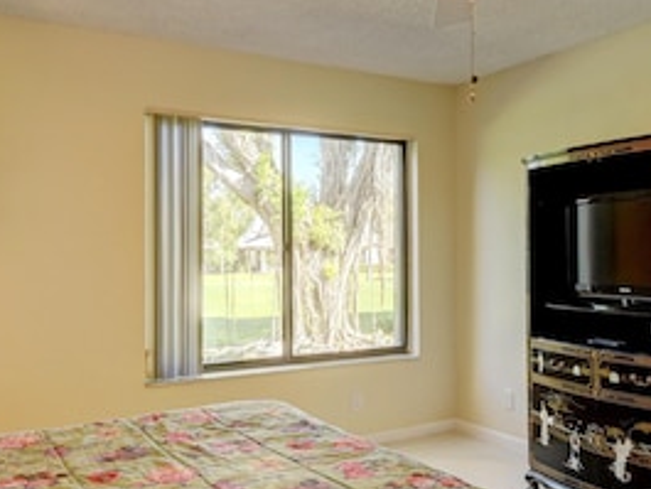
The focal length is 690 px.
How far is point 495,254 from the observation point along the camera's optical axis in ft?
15.2

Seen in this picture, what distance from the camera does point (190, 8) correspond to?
350cm

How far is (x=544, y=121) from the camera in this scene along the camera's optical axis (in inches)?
167

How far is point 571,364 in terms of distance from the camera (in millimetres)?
3321

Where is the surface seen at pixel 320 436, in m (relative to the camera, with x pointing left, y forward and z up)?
(0.01, 2.23, -0.62)

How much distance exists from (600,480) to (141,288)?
260cm

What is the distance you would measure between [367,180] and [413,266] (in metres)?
0.69

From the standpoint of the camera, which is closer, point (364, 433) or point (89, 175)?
point (89, 175)

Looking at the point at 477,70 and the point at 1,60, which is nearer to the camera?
the point at 1,60

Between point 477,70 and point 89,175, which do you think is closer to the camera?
point 89,175

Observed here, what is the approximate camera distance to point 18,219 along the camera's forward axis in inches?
145

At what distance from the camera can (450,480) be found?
174 centimetres

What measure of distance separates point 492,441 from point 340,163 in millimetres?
2150

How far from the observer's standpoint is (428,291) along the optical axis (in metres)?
4.87

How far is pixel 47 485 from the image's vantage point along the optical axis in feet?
6.06

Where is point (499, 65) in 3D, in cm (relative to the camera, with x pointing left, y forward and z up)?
(-114, 443, 115)

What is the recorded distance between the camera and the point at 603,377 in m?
3.13

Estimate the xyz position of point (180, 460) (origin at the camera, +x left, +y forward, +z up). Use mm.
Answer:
(411, 2032, -630)

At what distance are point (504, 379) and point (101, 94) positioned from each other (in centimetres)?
302

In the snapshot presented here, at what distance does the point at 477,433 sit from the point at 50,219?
10.0 feet

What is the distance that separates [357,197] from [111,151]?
64.6 inches
